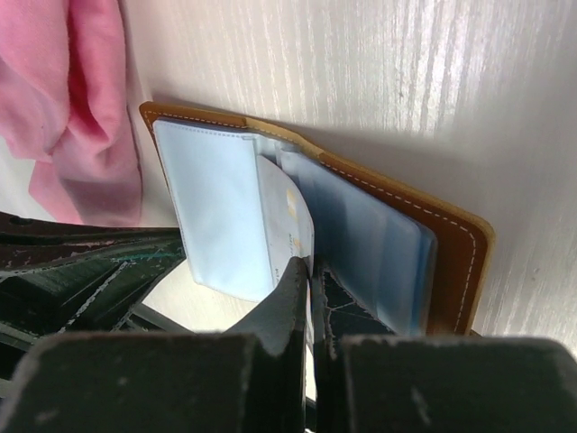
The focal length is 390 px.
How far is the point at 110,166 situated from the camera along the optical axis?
0.197 m

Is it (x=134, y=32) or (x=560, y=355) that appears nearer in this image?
(x=560, y=355)

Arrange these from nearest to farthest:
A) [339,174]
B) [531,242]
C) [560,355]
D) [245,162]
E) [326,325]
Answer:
[560,355] → [326,325] → [531,242] → [339,174] → [245,162]

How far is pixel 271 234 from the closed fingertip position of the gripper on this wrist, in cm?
2.8

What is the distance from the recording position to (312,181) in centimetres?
13.8

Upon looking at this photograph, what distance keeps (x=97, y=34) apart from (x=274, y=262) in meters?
0.118

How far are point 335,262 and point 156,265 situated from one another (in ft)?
0.376

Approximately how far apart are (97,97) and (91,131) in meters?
0.017

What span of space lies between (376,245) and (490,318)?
4.9 centimetres

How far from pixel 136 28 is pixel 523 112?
15.0 centimetres

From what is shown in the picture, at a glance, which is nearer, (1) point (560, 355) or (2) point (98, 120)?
(1) point (560, 355)

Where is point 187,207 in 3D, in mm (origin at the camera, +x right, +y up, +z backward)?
(-47, 4, -189)

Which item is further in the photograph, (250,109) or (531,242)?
(250,109)

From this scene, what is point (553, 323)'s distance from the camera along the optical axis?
117 millimetres

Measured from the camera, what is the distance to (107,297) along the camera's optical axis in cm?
20.9

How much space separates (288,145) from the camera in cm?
14.3

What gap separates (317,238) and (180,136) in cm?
7.4

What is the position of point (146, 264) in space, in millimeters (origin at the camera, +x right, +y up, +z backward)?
(-75, -26, -212)

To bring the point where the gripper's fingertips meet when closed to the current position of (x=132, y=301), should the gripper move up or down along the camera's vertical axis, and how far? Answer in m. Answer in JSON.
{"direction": "down", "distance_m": 0.029}

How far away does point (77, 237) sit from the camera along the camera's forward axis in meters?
0.197

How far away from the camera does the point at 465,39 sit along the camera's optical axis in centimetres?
9.3

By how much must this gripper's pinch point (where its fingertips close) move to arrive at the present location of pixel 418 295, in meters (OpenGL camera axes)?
(0.035, -0.009, 0.023)

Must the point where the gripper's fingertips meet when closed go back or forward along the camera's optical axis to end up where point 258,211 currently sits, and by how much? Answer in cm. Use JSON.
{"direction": "forward", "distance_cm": 2.1}

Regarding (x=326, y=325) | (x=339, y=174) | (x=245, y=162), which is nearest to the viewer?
(x=326, y=325)

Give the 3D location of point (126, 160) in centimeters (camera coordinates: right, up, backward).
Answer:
(-8.2, 2.9, -20.3)

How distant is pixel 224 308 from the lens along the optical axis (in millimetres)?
257

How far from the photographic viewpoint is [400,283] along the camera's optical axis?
12.7 cm
